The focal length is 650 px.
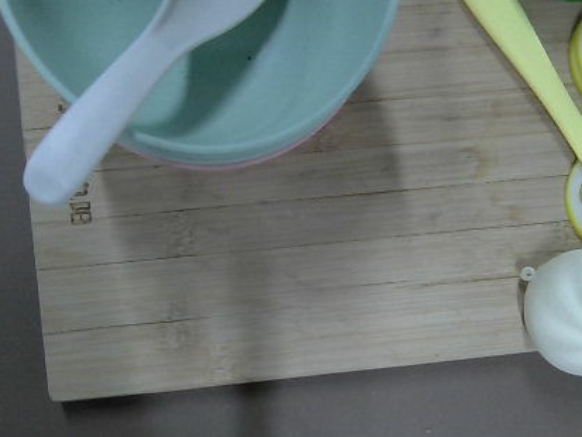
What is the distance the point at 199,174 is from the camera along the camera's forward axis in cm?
32.1

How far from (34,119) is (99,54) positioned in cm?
8.7

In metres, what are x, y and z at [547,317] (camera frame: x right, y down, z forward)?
(0.119, 0.046, 0.298)

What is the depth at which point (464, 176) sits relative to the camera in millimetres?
326

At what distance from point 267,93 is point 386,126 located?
0.271 ft

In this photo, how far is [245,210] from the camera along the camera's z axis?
321 millimetres

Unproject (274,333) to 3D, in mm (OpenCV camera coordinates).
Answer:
(-8, 57, 318)

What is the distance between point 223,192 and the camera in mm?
321

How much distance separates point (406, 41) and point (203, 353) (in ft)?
0.604

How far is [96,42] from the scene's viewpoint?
25.2cm

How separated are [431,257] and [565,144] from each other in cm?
8.9

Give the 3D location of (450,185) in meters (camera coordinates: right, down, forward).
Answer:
(0.079, -0.016, 0.325)

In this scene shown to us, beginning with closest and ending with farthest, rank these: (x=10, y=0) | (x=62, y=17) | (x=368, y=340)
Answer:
(x=10, y=0) < (x=62, y=17) < (x=368, y=340)

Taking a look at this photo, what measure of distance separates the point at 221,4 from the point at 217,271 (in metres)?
0.125

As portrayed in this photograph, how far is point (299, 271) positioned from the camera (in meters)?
0.320

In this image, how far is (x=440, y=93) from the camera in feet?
1.077

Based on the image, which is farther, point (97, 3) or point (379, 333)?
point (379, 333)

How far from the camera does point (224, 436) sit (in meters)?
0.319

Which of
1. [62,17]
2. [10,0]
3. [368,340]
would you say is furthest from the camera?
[368,340]

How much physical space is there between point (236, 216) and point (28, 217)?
0.338 ft

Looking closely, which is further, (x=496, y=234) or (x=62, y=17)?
(x=496, y=234)

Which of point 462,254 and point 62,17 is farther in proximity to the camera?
point 462,254

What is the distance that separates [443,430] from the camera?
321 millimetres
